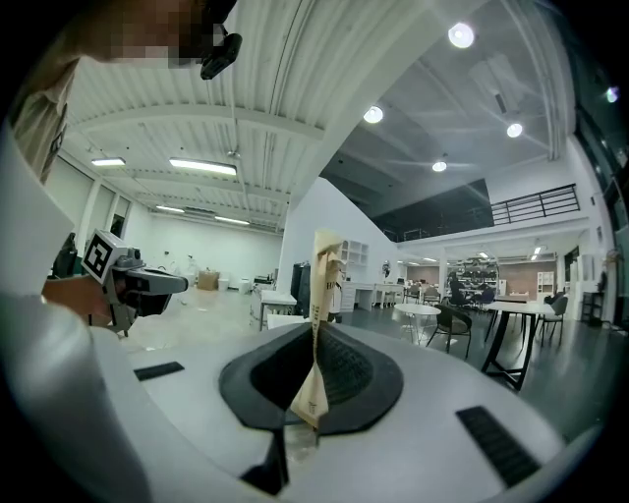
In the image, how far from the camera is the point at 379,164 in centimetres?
610.2

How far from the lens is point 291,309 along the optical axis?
2075mm

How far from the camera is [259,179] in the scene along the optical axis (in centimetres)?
277.2

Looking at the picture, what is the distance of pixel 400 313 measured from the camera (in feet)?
11.90

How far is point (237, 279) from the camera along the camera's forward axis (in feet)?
17.85

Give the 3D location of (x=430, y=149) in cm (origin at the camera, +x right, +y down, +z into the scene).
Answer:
(470.2, -413.6, 451.9)

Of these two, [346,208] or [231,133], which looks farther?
[346,208]

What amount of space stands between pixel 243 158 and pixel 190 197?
3245 millimetres

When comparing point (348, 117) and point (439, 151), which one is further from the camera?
point (439, 151)

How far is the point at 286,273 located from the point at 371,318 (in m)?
2.18

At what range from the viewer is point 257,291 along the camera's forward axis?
8.894 feet

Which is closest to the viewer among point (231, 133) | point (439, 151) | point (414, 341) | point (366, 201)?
point (231, 133)

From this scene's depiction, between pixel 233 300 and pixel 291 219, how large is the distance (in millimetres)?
3281

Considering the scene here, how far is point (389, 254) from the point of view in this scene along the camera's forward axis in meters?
5.01

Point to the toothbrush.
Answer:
(316, 315)

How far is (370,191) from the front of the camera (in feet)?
28.21

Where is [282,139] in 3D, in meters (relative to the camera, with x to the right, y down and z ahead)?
(-0.474, -1.522, 1.730)

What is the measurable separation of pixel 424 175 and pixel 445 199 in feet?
5.58
